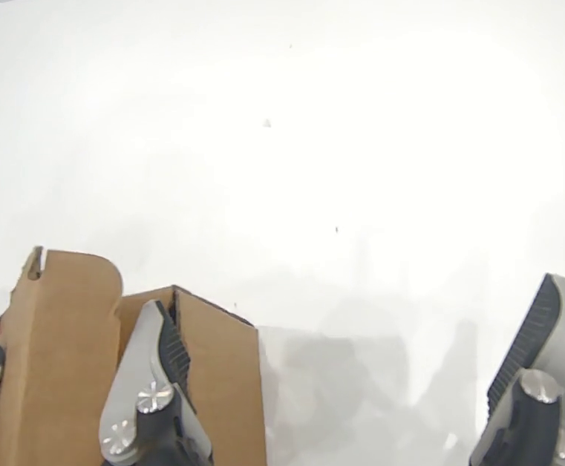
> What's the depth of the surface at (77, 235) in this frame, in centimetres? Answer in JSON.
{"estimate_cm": 28.4}
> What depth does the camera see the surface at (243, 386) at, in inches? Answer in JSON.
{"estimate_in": 6.7}
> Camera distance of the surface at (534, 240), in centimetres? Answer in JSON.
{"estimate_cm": 18.7}
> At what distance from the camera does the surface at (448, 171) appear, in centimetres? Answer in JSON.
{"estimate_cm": 22.3}
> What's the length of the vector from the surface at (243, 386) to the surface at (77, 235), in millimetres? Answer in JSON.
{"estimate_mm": 189}
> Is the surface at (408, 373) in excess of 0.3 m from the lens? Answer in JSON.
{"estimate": false}
